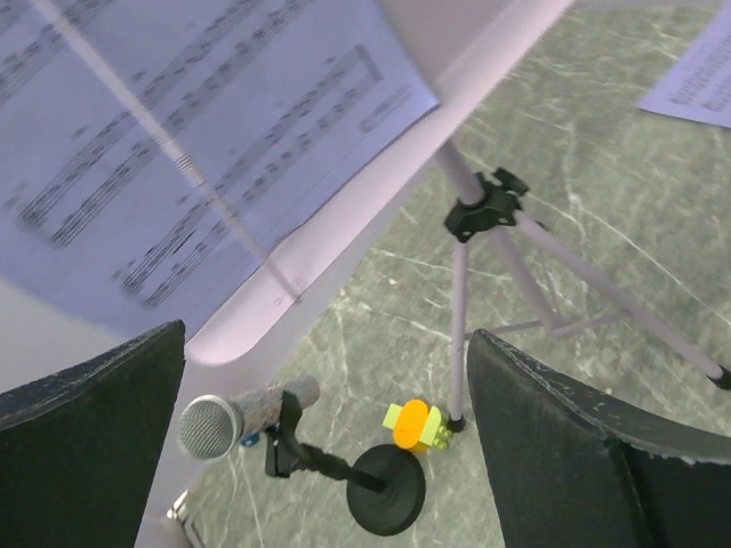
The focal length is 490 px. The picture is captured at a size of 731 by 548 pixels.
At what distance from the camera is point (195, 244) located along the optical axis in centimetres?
24.2

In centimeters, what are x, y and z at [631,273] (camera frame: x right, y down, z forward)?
(32.4, -0.1, 61.3)

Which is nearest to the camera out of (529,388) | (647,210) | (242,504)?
(529,388)

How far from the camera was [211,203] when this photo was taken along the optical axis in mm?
235

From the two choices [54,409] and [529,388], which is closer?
[54,409]

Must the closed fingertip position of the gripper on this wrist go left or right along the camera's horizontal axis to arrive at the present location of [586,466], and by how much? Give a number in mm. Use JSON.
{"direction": "right", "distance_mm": 47}

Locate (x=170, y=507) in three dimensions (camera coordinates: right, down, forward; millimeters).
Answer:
(-332, 398, 820)

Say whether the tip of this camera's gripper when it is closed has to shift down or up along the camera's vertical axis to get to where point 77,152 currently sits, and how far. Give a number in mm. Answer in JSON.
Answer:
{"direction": "up", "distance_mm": 69}

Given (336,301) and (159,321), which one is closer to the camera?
(159,321)

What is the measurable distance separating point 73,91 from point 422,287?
2.048 ft

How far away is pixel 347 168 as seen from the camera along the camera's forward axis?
27.2cm

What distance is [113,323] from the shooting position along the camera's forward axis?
0.235 metres

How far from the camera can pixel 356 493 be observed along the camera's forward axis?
63.7cm

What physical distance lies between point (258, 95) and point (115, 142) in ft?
0.221

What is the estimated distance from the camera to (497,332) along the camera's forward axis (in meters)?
0.666

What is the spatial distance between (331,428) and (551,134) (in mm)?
568

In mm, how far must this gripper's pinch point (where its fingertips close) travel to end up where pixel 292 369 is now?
702

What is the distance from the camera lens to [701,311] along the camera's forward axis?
1.809 ft

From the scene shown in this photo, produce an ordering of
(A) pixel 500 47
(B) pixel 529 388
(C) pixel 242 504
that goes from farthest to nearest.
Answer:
1. (C) pixel 242 504
2. (A) pixel 500 47
3. (B) pixel 529 388

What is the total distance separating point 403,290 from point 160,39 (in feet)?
2.030

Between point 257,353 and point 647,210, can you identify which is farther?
point 257,353

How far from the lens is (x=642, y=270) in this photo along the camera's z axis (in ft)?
1.992

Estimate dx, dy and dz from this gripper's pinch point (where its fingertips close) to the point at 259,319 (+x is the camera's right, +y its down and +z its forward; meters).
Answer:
(-0.043, 0.005, 0.105)

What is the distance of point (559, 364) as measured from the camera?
60.3 cm

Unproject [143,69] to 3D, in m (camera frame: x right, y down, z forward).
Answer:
(-0.092, -0.085, 0.199)

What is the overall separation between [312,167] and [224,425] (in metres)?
0.239

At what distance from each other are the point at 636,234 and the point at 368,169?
49.3cm
